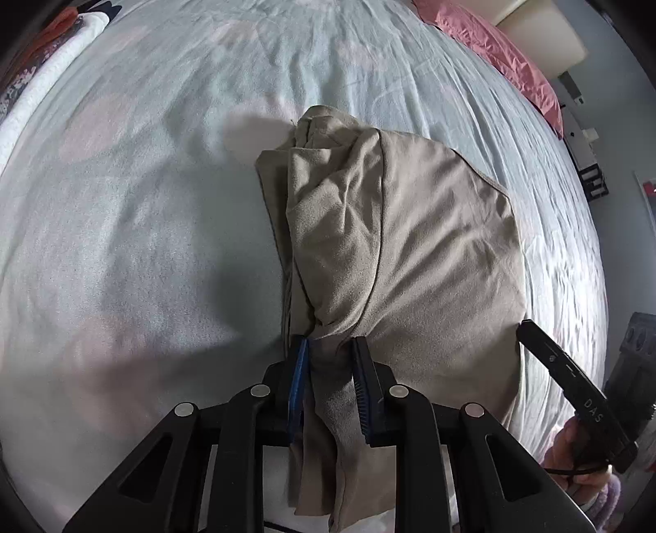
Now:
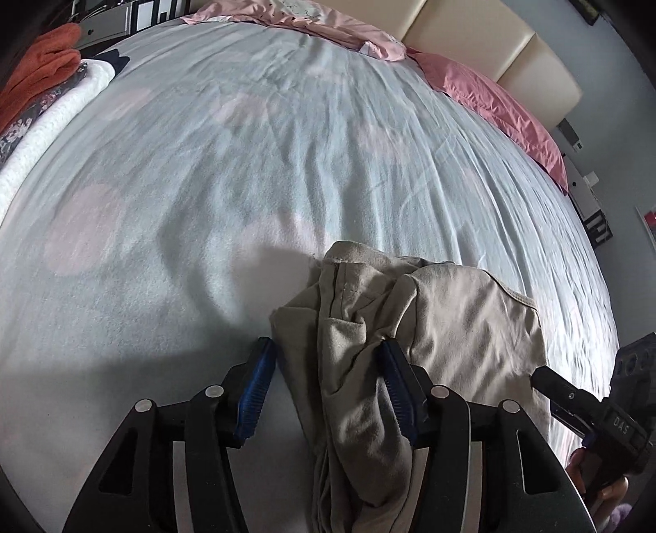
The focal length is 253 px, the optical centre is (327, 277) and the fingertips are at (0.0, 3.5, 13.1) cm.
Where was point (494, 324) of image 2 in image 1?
[460, 194]
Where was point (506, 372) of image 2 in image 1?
[474, 237]
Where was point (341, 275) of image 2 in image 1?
[312, 126]
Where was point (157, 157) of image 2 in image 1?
[161, 68]
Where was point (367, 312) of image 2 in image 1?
[335, 150]
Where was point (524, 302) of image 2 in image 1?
[495, 187]
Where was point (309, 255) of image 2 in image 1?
[289, 123]
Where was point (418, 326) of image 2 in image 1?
[385, 160]
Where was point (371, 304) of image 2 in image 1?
[338, 147]
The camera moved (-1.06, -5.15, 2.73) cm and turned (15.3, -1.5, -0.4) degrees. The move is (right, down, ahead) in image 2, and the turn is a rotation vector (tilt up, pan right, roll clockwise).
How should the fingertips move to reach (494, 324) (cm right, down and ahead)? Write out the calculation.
Same point in image 1: (460, 194)
Lens distortion: too large to triangulate
Depth by eye ≈ 15.1 cm
Right of the camera ≈ 12.0 cm
Down from the camera ≈ 3.3 cm
Offset = (right, down, depth) − fingertips = (12.0, 3.3, 15.1) − (0.0, 3.5, 13.1) = (12.0, -0.2, 2.0) cm
Between the fingers? no
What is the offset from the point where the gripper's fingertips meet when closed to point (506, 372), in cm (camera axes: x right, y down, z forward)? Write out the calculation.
Same point in image 1: (474, 237)
Lens distortion: too large to triangulate
Depth by eye ≈ 14.1 cm
Right of the camera ≈ 13.1 cm
Down from the camera ≈ 6.9 cm
Offset = (right, down, depth) − fingertips = (13.1, 6.9, 14.1) − (0.0, 3.5, 13.1) = (13.1, 3.4, 1.0) cm
Between the fingers? no
